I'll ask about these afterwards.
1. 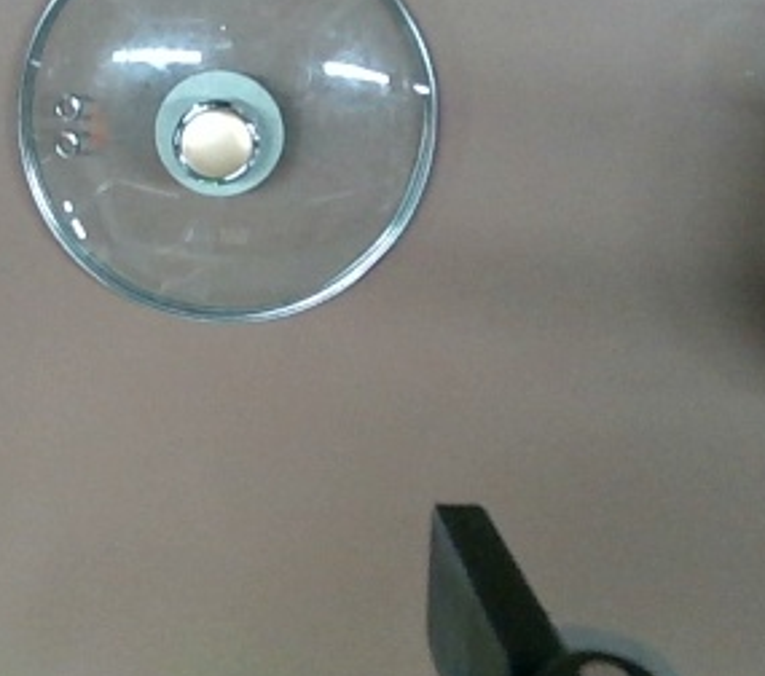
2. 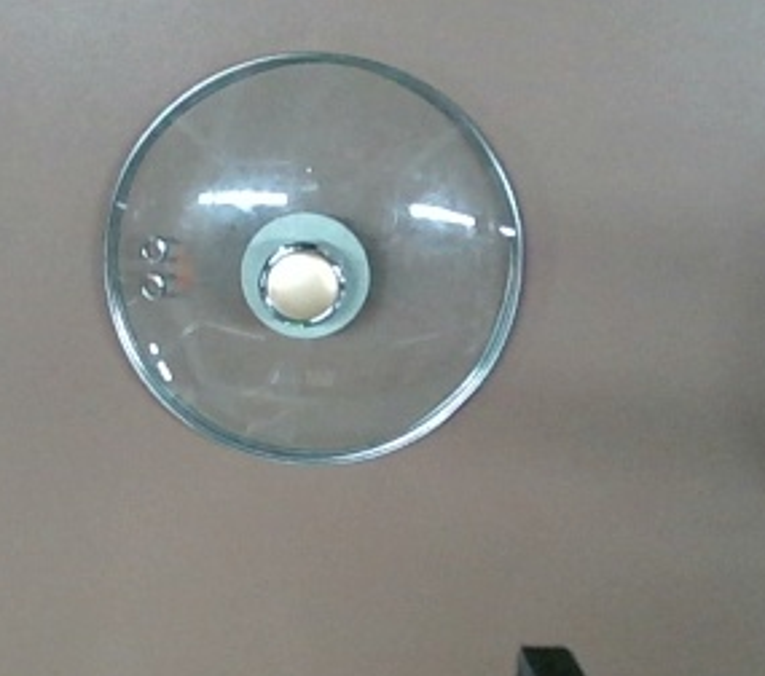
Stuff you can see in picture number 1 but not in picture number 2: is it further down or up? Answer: down
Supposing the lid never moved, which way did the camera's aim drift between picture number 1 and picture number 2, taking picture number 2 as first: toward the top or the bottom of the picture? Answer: the bottom
